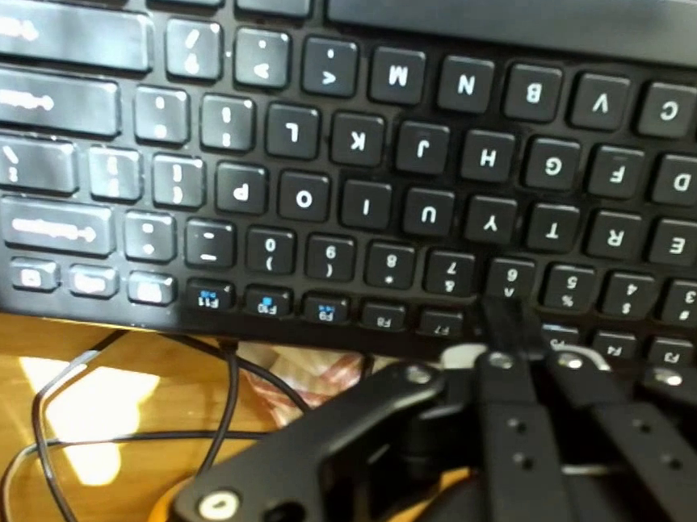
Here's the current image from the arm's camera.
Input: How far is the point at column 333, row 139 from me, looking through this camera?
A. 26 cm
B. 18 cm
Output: B.
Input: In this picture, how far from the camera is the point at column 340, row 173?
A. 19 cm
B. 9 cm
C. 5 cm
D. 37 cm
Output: A.
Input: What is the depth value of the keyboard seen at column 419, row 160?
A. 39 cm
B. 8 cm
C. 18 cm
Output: C.
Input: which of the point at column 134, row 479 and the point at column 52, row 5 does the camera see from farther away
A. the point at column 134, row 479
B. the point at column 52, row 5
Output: A.
